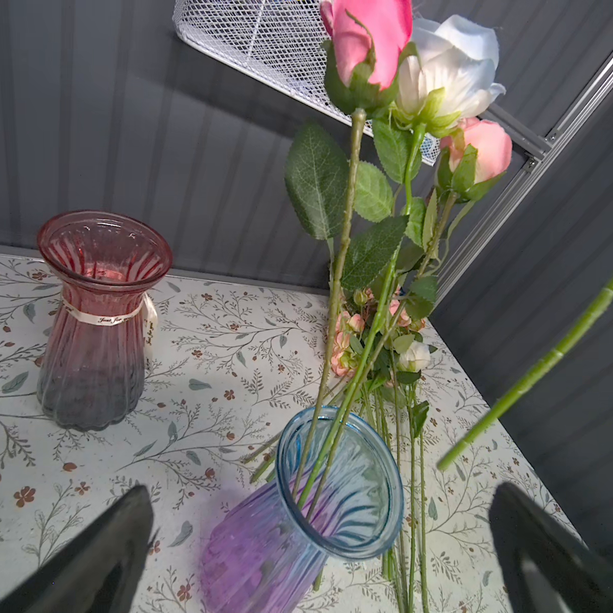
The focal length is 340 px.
### What's the left-right and up-down distance between where the gripper is pointing and the stem at (359,113)? Round it.
Right 0.02 metres and up 0.09 metres.

### If I'm the end effector, what's the offset to the pink rose at (380,22) from my fingertips? Round it.
Right 0.03 metres, up 0.13 metres and forward 0.15 metres.

### In this picture, the red vase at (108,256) is left of the gripper or right?
Left.

